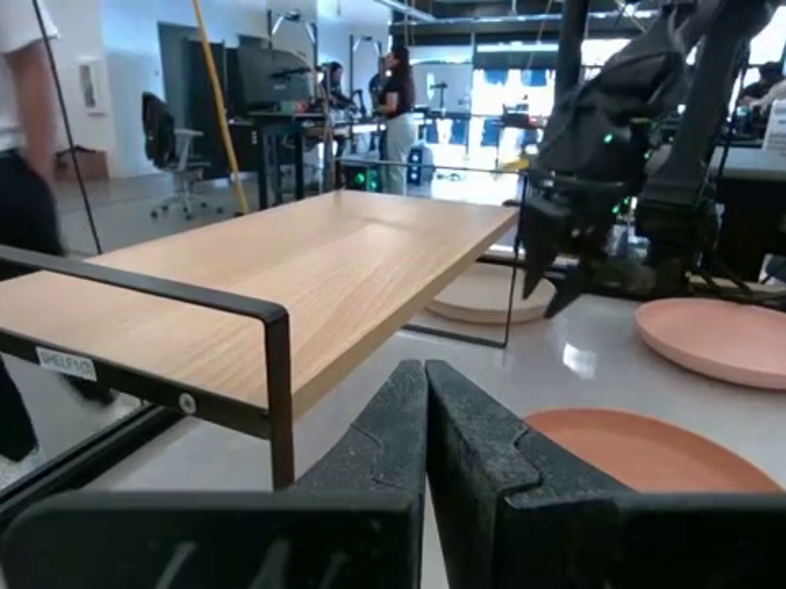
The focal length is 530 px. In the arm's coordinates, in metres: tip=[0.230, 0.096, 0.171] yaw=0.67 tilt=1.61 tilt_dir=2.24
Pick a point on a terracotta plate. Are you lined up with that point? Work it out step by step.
Terracotta plate: at (660, 458)
Going straight down, the gripper lands at: (419, 552)
Error right in the picture ≈ 0.189 m
Error up in the picture ≈ 0.222 m
Picture right, in the arm's axes = (cos(yaw), sin(yaw)) = (cos(0.67), sin(0.67)) = (0.784, 0.621)
Picture up, in the arm's axes = (-sin(yaw), cos(yaw)) = (-0.621, 0.784)
Move = error right × picture right + error up × picture up = 0.189 × (0.784, 0.621) + 0.222 × (-0.621, 0.784) = (0.010, 0.291) m
Goal = tip + move = (0.230, 0.096) + (0.010, 0.291) = (0.240, 0.387) m
Length of the move = √(0.010² + 0.291²) = 0.291 m
Lined up (within 0.02 m)? 0.291 ≥ 0.02, so no
